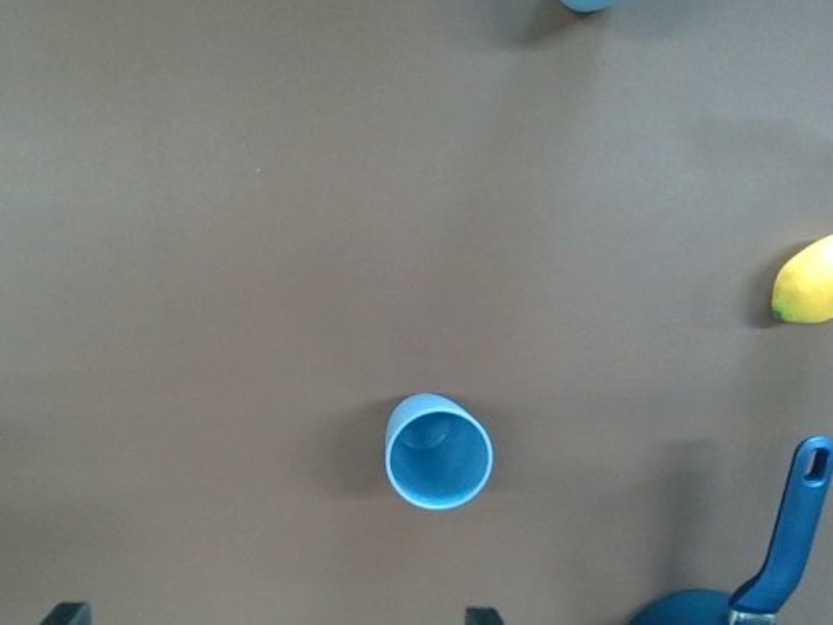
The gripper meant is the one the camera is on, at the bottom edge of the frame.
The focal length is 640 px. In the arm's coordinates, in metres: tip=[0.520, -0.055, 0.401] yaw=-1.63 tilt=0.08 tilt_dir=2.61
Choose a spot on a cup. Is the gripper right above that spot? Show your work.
Cup: at (440, 450)
Spot straight below the gripper: (324, 374)
Error right in the image ~ 0.101 m
Error up in the image ~ -0.067 m
Image right, in the arm's axes = (cos(yaw), sin(yaw)) = (cos(-1.63), sin(-1.63)) = (-0.059, -0.998)
Image up, in the arm's axes = (-sin(yaw), cos(yaw)) = (0.998, -0.059)
Move = error right * image right + error up * image up = 0.101 * (-0.059, -0.998) + (-0.067) * (0.998, -0.059) = (-0.073, -0.097) m
Target = tip + move = (0.520, -0.055) + (-0.073, -0.097) = (0.447, -0.152) m
Distance to move = sqrt((-0.073)**2 + (-0.097)**2) = 0.121 m
Lined up (within 0.02 m)? 0.121 >= 0.02, so no
